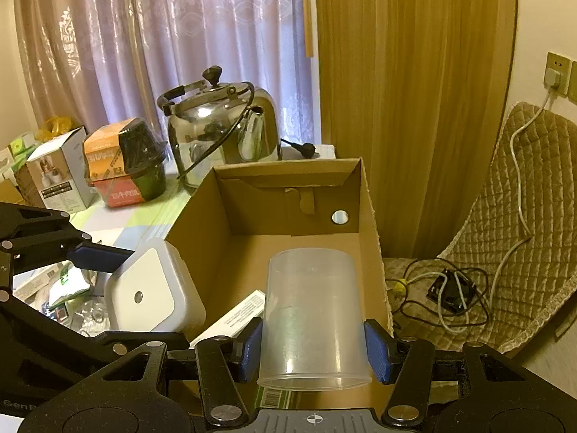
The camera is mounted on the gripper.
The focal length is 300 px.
After a horizontal flip of the picture, which one should I tell a viewer is the rightmost, the translucent plastic cup or the steel kettle?
The steel kettle
A shout from the camera bounces off each object. Which of the steel kettle or the translucent plastic cup sends its echo back slower?
The steel kettle
If y counts upward from the bottom of the image, does min(y of the translucent plastic cup, y of the steel kettle) equal the y of the translucent plastic cup?
Yes
To reach the steel kettle starting at the translucent plastic cup, which would be the wrong way to move in the image, right or left?
Right
In OpenGL-style texture coordinates with v = 0 at the bottom of the image, which has the greater v, the steel kettle or the translucent plastic cup?
The steel kettle
